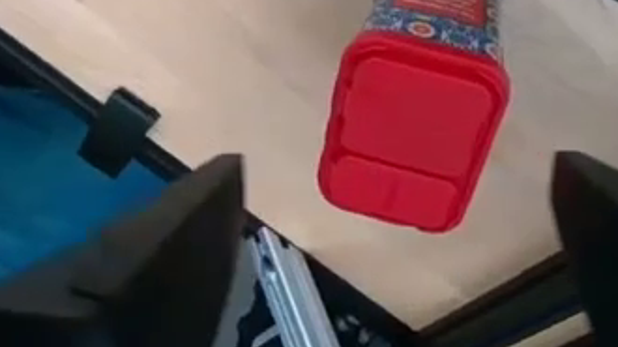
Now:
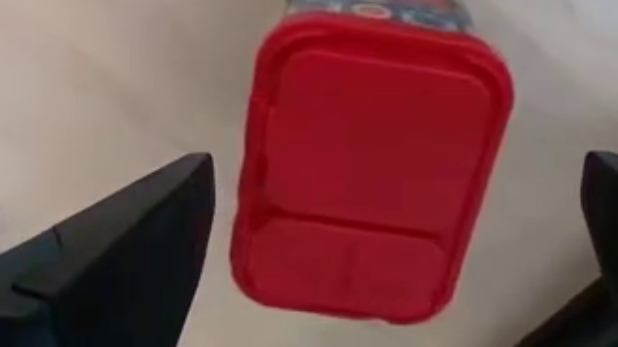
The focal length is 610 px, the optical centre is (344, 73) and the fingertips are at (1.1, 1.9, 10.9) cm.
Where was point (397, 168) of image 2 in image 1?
[428, 135]
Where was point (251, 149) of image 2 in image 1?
[335, 111]
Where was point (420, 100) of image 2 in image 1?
[445, 96]
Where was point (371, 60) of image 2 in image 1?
[415, 68]
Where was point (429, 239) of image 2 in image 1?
[448, 181]
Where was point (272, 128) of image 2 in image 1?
[348, 102]
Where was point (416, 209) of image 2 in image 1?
[439, 162]
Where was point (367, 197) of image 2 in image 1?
[407, 151]
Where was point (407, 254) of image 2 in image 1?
[431, 188]
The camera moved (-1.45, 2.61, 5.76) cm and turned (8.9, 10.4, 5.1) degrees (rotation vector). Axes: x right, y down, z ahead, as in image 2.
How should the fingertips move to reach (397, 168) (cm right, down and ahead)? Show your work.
Same point in image 1: (428, 135)
Lens distortion: small
Without the rotation = (428, 135) rotated by (-8.9, -10.4, -5.1) degrees = (327, 229)
Shift in x = 327 - 397 = -70 px
Pixels from centre = 327 - 344 = -17 px
Depth = (focal length * move right - pixels from centre * move ahead) / shift = (610 * (-1.45) - (-17) * 5.76) / (-70) = (-884.5 - (-97.92)) / (-70) = -786.58 / (-70) = 11.2 cm
Right of the camera = (x - centre x) * depth / focal length = (397 - 344) * 11.2 / 610 = 1.0 cm
Down from the camera = (y - centre y) * depth / focal length = (168 - 73) * 11.2 / 610 = 1.7 cm
Offset = (right, down, depth) - fingertips = (1.0, 1.7, 11.2) - (1.1, 1.9, 10.9) = (-0.1, -0.2, 0.3) cm
Between the fingers? yes
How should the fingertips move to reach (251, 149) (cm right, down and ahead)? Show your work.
Same point in image 1: (335, 111)
Lens distortion: small
Without the rotation = (335, 111) rotated by (-8.9, -10.4, -5.1) degrees = (229, 215)
Shift in y = 215 - 149 = 66 px
Pixels from centre = 215 - 73 = 142 px
Depth = (focal length * move down - pixels from centre * move ahead) / shift = (610 * 2.61 - 142 * 5.76) / 66 = (1592.1 - 817.92) / 66 = 774.18 / 66 = 11.7 cm
Right of the camera = (x - centre x) * depth / focal length = (251 - 344) * 11.7 / 610 = -1.8 cm
Down from the camera = (y - centre y) * depth / focal length = (149 - 73) * 11.7 / 610 = 1.5 cm
Offset = (right, down, depth) - fingertips = (-1.8, 1.5, 11.7) - (1.1, 1.9, 10.9) = (-2.9, -0.4, 0.8) cm
Between the fingers? maybe
